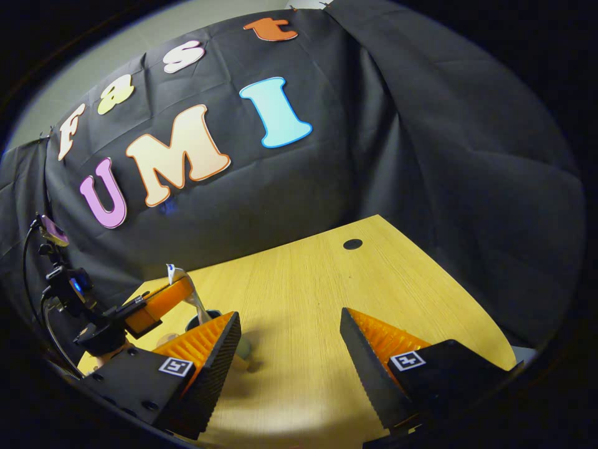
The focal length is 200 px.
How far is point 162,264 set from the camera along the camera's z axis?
0.687m

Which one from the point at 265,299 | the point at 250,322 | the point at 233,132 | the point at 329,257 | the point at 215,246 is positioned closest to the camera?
the point at 250,322

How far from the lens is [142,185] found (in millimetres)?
586

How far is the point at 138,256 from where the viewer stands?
665 mm

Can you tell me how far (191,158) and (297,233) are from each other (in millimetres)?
474

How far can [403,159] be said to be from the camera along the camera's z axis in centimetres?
58.3

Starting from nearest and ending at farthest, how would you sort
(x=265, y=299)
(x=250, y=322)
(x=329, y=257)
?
(x=250, y=322) → (x=265, y=299) → (x=329, y=257)

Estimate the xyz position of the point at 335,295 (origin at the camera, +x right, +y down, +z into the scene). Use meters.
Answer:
(0.068, 0.148, 0.341)

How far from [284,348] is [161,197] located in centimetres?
69.3

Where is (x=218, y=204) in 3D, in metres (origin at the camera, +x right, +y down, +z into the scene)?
(-0.268, -0.078, 0.625)

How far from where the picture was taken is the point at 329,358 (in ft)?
0.720

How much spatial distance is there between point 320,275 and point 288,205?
0.980 ft

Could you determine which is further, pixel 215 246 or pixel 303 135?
pixel 215 246

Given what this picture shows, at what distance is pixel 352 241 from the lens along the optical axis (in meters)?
0.499

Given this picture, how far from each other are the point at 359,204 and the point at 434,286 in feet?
1.394

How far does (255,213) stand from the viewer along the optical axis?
0.638 meters

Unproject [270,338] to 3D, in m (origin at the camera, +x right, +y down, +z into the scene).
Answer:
(-0.047, 0.222, 0.290)

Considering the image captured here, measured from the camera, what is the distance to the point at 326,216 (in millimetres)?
646

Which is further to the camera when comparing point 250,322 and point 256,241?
point 256,241

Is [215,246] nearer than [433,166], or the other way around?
[433,166]

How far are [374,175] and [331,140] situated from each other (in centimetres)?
18.9

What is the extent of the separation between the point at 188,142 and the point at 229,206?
1.013 feet

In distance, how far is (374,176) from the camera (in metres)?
0.615
